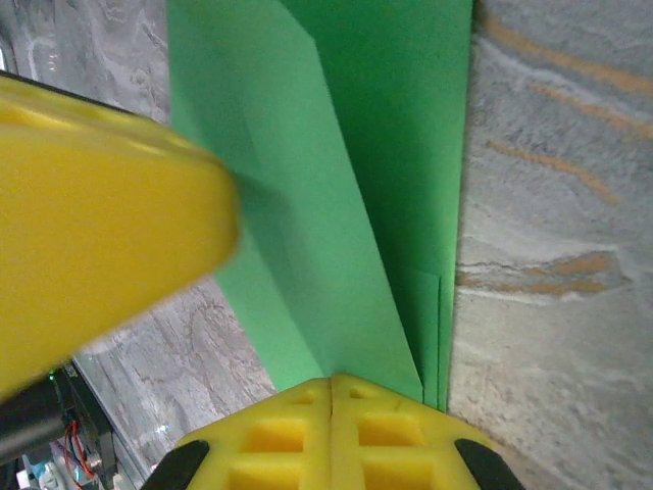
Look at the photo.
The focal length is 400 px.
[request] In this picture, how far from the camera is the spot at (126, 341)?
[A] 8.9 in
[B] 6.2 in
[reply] [A] 8.9 in
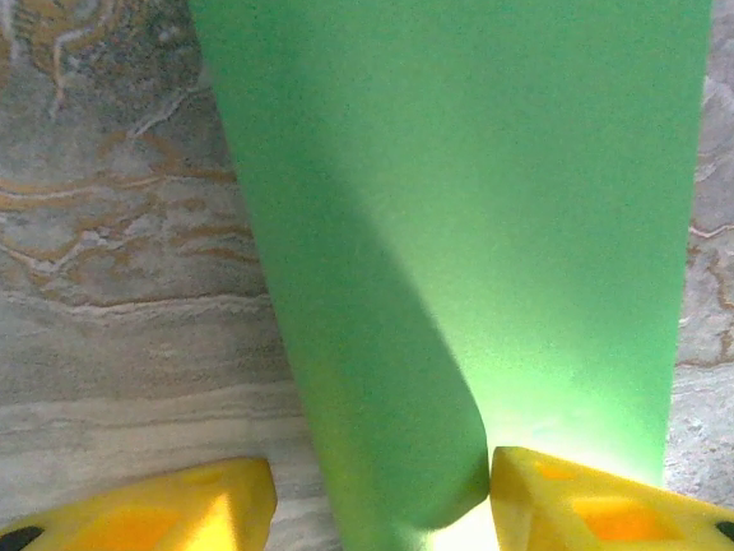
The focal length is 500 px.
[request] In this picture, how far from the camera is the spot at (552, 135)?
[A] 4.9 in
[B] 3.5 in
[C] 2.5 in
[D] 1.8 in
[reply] [B] 3.5 in
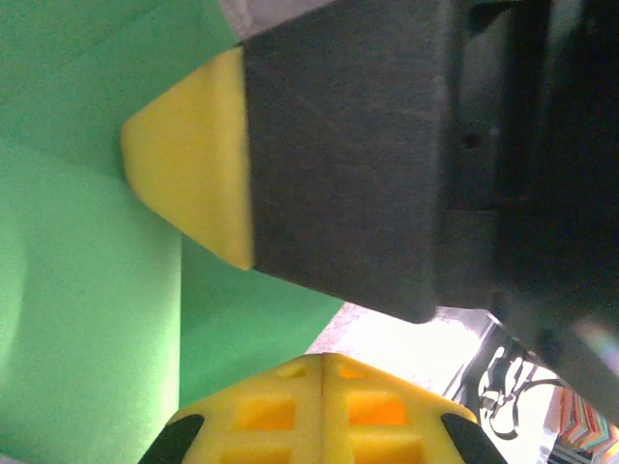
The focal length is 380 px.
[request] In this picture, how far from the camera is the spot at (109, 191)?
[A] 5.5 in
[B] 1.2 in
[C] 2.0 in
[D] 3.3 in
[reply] [D] 3.3 in
